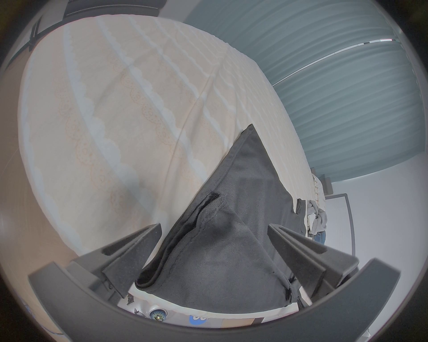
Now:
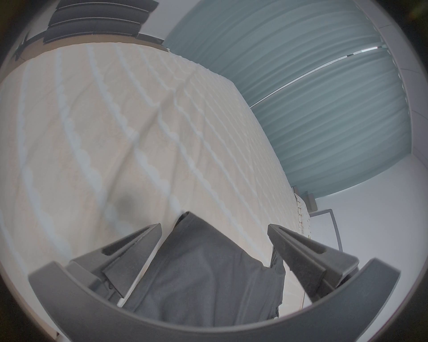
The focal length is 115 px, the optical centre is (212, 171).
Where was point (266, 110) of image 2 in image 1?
[287, 89]
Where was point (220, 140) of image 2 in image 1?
[256, 100]
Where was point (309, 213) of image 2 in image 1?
[325, 195]
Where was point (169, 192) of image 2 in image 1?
[234, 114]
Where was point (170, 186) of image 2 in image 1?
[234, 112]
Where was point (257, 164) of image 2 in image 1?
[282, 129]
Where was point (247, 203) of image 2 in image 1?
[278, 150]
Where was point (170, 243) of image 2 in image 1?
[240, 142]
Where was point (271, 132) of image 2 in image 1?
[292, 111]
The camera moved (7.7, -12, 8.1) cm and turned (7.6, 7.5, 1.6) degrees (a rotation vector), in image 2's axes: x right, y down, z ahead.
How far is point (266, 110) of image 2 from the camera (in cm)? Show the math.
Match in image 1: (287, 89)
Lens distortion: too large to triangulate
Estimated depth ≈ 119.4 cm
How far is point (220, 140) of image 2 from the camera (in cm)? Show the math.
Match in image 1: (256, 100)
Lens distortion: too large to triangulate
Estimated depth ≈ 32.9 cm
